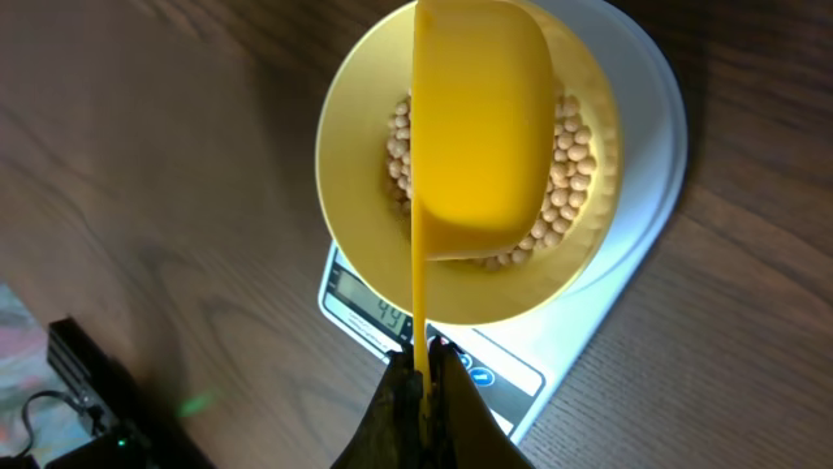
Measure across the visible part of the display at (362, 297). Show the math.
Real span ≈ 5.1 cm
Edge pixels: (339, 280), (402, 326)
Span in pixels = sqrt((402 - 339)^2 + (326 - 280)^2) = 78 px
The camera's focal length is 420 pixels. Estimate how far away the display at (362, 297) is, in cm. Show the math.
Depth = focal length * real span / span in pixels = 420 * 5.1 / 78 = 27.5 cm
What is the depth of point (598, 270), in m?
0.175
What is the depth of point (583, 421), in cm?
22.3
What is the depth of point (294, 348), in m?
0.325
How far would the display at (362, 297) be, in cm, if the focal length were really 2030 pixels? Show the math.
Depth = focal length * real span / span in pixels = 2030 * 5.1 / 78 = 132.7 cm
